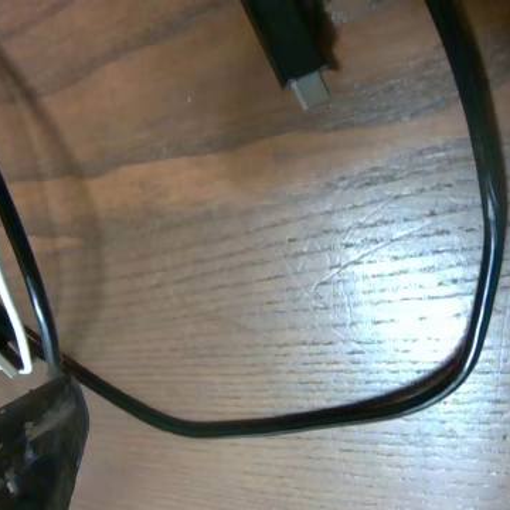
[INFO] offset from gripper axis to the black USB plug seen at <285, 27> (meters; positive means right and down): (-0.004, -0.074)
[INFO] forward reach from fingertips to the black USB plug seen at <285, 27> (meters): 0.041
